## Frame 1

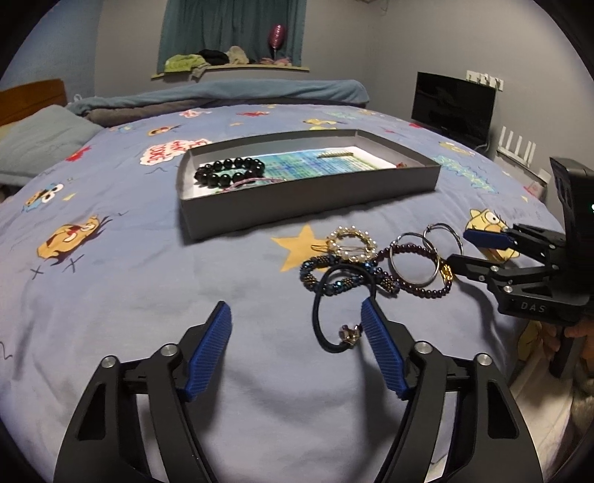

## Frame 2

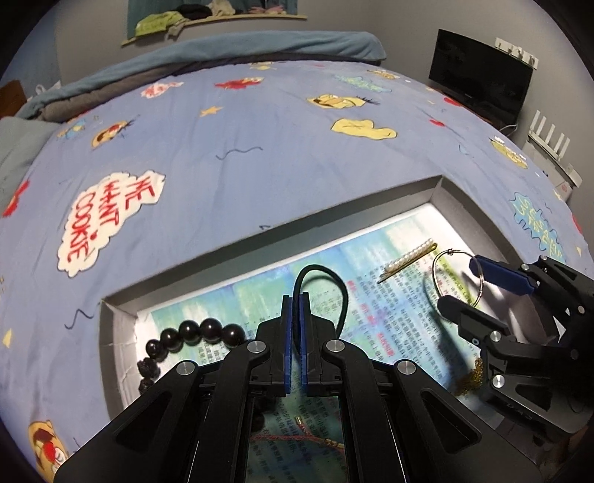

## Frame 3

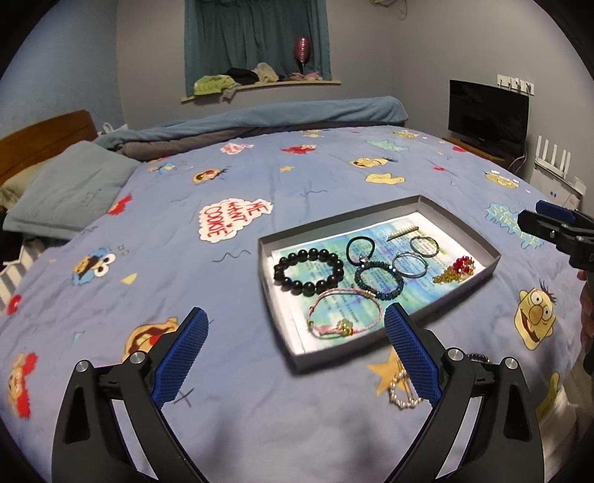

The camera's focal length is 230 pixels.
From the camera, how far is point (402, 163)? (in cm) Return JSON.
{"answer_cm": 60.4}
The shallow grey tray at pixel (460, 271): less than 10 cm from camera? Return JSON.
{"answer": false}
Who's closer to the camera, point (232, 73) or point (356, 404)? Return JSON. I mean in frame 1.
{"answer": "point (356, 404)"}
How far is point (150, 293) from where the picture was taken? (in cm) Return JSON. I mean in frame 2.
{"answer_cm": 12.5}
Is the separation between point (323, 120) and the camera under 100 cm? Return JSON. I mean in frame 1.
{"answer": true}
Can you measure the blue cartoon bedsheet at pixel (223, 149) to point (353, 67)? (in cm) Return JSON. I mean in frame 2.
{"answer_cm": 79.8}
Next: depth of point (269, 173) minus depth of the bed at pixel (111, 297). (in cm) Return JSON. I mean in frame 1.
{"answer_cm": 16.3}
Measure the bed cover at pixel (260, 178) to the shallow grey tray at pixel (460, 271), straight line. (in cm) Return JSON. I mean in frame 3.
{"answer_cm": 50.6}
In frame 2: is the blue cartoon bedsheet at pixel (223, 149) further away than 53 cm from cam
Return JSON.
{"answer": false}
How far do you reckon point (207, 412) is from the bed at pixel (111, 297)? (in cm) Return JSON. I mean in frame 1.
{"answer_cm": 9.6}
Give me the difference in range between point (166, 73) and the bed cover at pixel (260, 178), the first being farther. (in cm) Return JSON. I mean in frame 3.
{"answer_cm": 86.6}
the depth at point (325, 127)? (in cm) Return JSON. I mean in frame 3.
{"answer_cm": 110.9}
